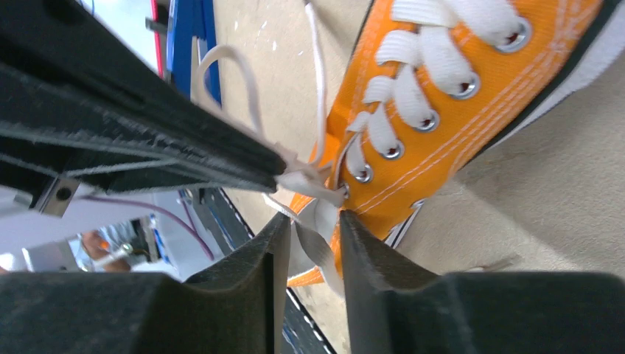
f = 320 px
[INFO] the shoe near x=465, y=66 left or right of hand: Right.
